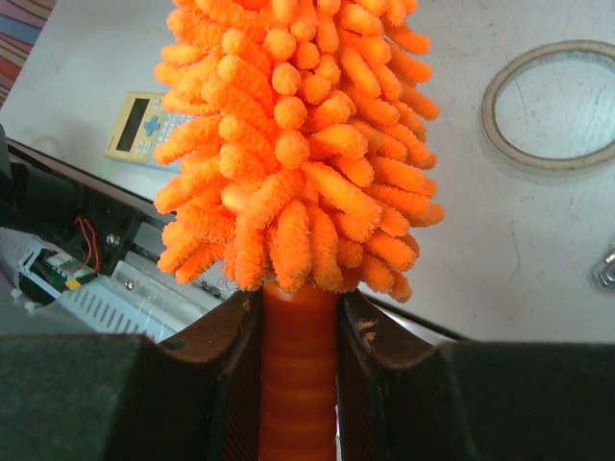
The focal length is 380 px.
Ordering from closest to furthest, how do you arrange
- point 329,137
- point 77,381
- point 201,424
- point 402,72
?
point 77,381, point 201,424, point 329,137, point 402,72

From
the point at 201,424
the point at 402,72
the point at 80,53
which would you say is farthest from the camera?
the point at 80,53

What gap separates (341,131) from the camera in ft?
0.33

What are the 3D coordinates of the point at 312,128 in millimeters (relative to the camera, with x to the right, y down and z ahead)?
(2, -30, 106)

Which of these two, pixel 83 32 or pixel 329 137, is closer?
pixel 329 137

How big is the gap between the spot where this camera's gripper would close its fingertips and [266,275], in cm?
4.7

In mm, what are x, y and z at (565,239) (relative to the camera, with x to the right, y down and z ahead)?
(157, 3, 228)

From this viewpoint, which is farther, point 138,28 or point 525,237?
point 138,28

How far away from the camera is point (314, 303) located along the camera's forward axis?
10.9cm

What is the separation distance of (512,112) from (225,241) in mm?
241

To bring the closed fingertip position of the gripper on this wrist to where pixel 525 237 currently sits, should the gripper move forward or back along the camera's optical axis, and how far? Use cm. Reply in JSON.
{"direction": "forward", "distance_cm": 8.7}

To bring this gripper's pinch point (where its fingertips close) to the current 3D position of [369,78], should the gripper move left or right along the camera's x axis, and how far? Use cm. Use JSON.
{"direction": "right", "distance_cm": 2.0}

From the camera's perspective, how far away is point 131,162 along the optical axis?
1.251ft

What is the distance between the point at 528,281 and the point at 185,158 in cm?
21.3

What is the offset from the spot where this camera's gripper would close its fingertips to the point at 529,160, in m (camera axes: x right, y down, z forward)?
(0.142, -0.064, 0.088)

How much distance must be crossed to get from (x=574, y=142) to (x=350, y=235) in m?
0.22

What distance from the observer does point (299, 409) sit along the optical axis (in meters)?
0.11

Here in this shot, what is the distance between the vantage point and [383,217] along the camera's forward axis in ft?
0.35

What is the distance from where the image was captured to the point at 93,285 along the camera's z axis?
1.211 ft

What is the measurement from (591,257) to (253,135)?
0.22 metres

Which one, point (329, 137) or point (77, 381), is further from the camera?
point (329, 137)

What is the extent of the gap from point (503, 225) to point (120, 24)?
0.49 meters

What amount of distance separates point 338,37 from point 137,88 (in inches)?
15.06

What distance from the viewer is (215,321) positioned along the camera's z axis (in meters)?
0.09

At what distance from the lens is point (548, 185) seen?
9.42 inches

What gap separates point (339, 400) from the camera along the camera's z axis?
109 millimetres

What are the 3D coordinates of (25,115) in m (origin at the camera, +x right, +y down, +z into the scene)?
(-0.375, -0.159, 0.503)
